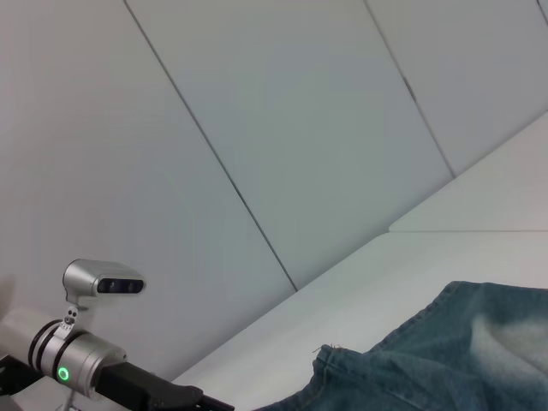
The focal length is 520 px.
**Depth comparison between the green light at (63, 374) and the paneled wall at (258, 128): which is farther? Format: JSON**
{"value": "paneled wall"}

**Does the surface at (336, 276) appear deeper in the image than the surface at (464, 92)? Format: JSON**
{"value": false}

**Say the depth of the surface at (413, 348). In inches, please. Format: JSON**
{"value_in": 20.6}

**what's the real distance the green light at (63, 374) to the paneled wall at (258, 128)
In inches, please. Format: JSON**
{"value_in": 20.9}

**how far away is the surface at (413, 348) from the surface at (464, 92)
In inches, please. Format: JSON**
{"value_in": 26.3}

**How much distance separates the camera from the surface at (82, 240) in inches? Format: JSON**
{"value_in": 31.6}

